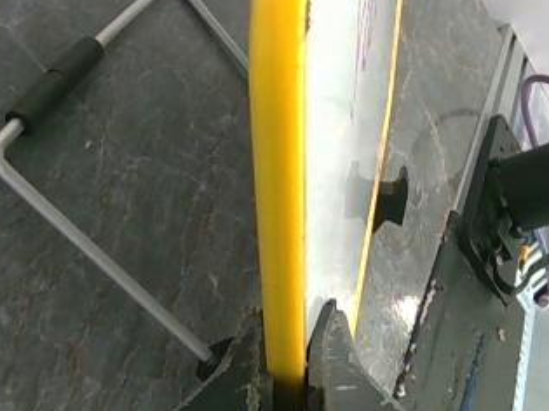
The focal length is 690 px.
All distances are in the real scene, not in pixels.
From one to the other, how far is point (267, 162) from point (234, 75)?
26.8cm

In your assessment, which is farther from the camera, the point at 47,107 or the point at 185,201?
the point at 185,201

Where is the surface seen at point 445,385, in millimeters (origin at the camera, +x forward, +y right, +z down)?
(397, 102, 107)

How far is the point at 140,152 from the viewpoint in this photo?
27.3cm

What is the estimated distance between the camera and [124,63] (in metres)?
0.282

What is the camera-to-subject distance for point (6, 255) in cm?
21.6

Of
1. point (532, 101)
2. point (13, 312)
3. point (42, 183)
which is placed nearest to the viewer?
point (13, 312)

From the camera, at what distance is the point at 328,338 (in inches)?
4.65

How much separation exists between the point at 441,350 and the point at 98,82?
0.259 meters

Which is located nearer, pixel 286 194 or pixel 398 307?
pixel 286 194

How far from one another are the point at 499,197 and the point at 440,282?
0.432ft

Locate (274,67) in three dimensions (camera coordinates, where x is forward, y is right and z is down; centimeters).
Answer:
(7.3, 0.0, -1.5)

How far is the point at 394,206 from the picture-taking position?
0.366m

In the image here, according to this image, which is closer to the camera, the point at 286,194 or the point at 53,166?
the point at 286,194

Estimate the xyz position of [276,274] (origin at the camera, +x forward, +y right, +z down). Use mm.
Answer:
(90, 0, 9)

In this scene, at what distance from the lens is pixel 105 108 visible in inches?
10.47

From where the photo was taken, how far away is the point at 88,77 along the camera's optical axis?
0.265m

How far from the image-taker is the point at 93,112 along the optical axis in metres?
0.261

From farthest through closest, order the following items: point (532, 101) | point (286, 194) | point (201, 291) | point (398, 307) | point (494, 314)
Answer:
point (532, 101) → point (494, 314) → point (398, 307) → point (201, 291) → point (286, 194)

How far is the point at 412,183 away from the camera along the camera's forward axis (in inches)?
17.83

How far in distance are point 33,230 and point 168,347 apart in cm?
6.5

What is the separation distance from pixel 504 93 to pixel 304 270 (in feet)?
2.094

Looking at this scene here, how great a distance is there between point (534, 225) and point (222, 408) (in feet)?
1.605
